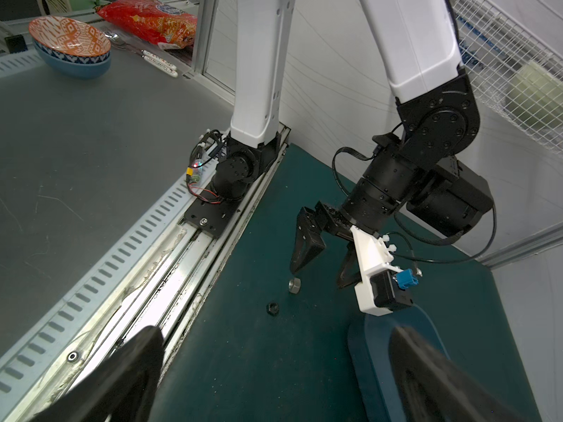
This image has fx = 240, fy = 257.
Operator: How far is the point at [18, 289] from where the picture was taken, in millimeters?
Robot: The point at [18, 289] sits about 263 mm away.
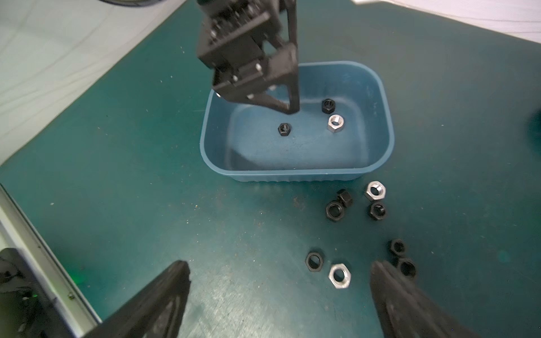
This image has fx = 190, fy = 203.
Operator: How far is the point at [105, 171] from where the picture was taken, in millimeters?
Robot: The point at [105, 171] sits about 331 mm away.
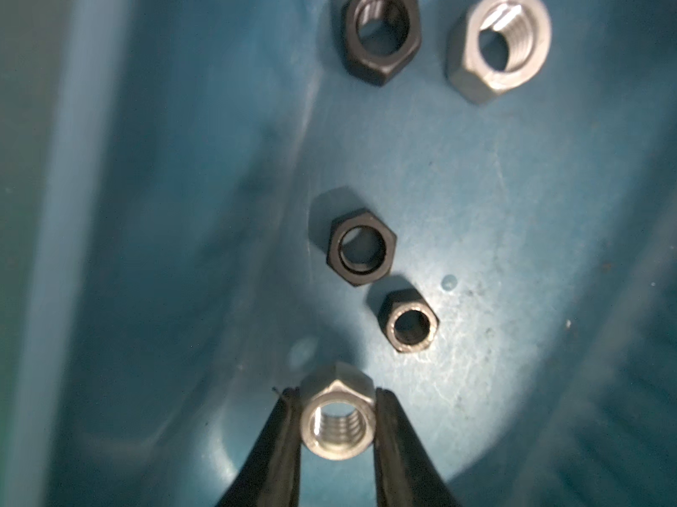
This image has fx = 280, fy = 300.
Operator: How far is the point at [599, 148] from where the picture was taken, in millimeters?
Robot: The point at [599, 148] sits about 94 mm away.
